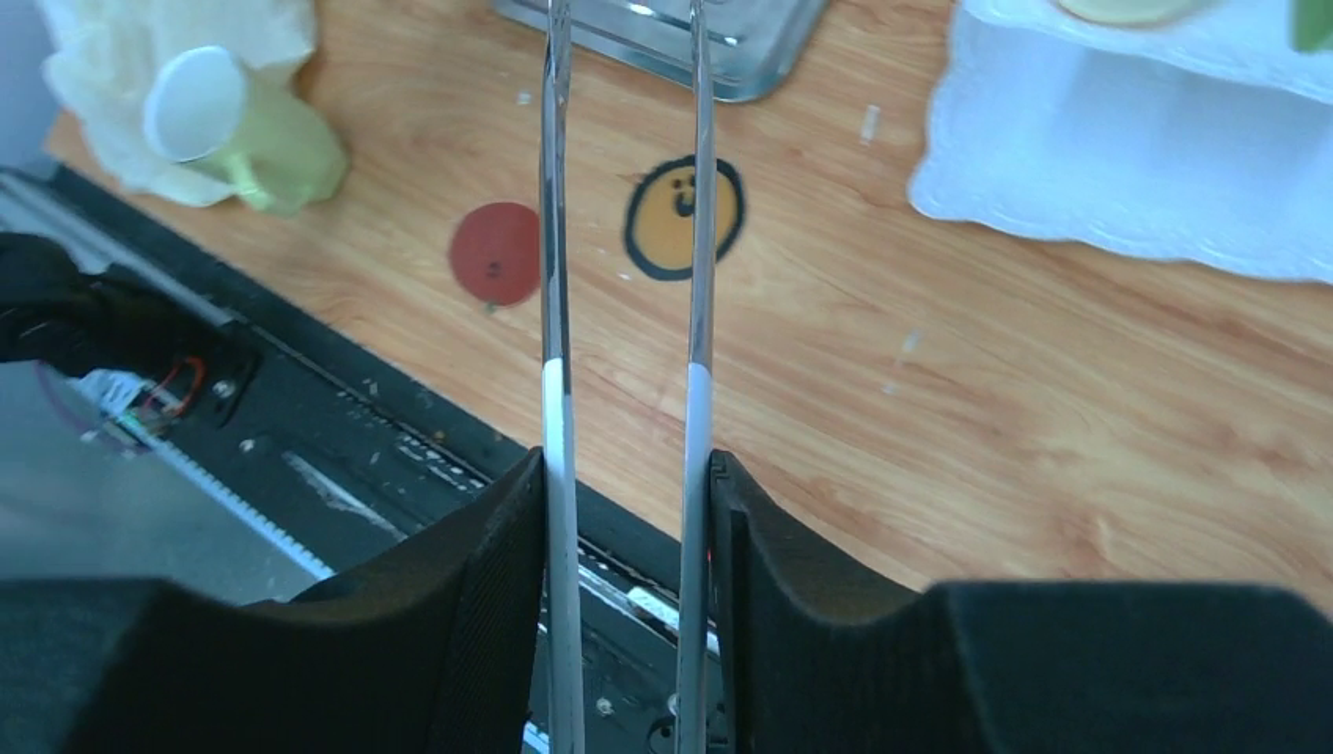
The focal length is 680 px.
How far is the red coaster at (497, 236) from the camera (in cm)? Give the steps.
Actual size ≈ 7.8 cm
Edges: (495, 203), (495, 305)
Size in pixels = 305 - 203 = 102 px
Depth = focal length * actual size / size in pixels = 680 * 7.8 / 102 = 52.0 cm
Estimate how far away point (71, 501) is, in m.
0.60
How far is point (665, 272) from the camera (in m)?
0.46
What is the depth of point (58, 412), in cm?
61.6
